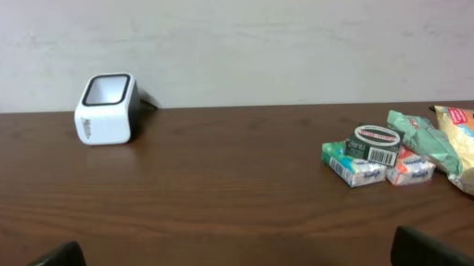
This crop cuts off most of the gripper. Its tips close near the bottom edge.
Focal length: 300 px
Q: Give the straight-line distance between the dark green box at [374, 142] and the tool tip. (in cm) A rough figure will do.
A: ~34 cm
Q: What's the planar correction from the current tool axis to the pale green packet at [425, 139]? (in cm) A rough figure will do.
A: 26 cm right; 8 cm down
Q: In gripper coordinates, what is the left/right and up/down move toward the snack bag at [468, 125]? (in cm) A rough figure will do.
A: 32 cm right; 6 cm down
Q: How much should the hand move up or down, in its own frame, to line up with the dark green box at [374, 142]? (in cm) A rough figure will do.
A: 7 cm down
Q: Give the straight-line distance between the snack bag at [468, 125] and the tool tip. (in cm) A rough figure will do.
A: ~45 cm
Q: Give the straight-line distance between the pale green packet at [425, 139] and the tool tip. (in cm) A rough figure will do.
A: ~40 cm
